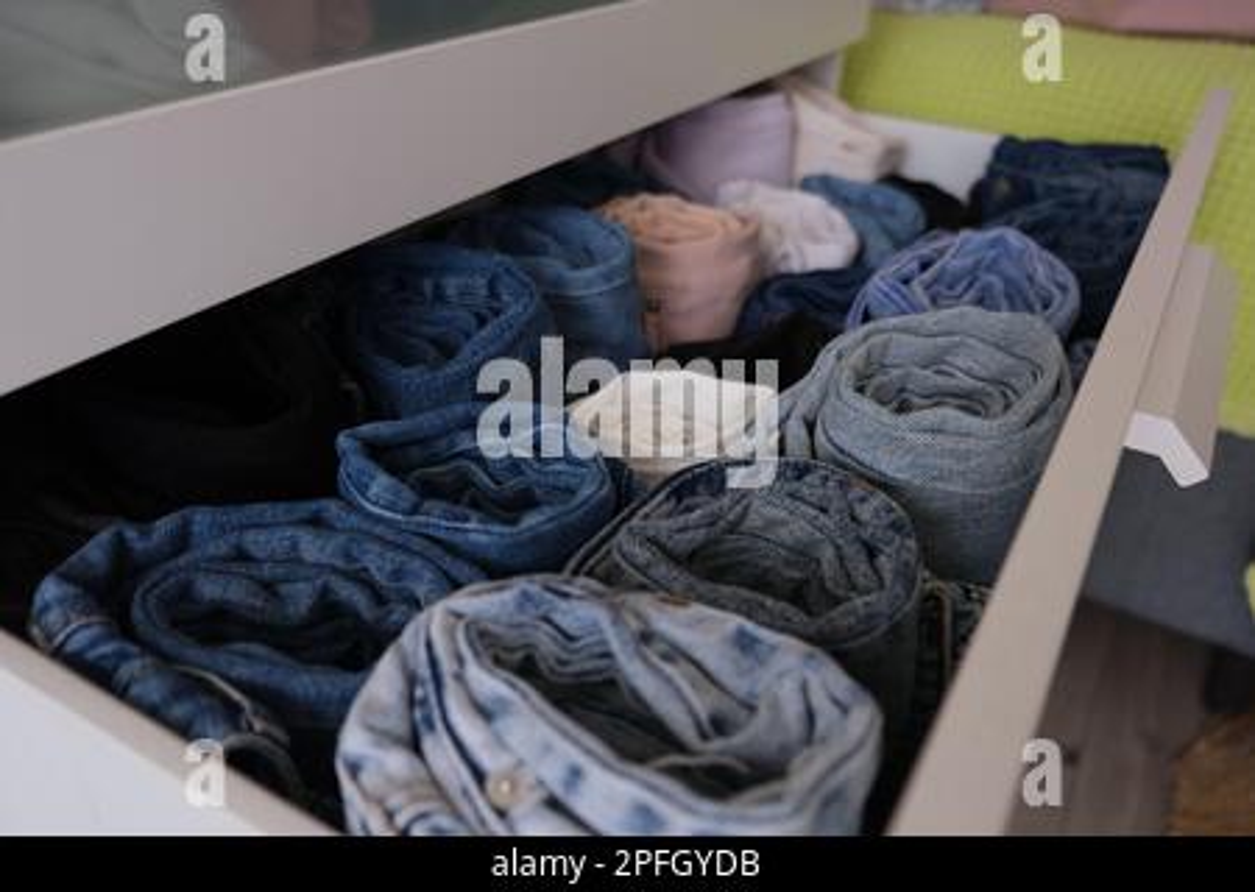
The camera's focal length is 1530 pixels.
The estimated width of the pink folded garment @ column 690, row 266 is 8.3 cm.
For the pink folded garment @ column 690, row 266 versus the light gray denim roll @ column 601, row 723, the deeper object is the pink folded garment.
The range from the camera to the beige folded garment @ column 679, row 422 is 66.9 cm.
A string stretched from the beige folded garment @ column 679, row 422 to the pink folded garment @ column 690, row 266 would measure 15.9 cm.
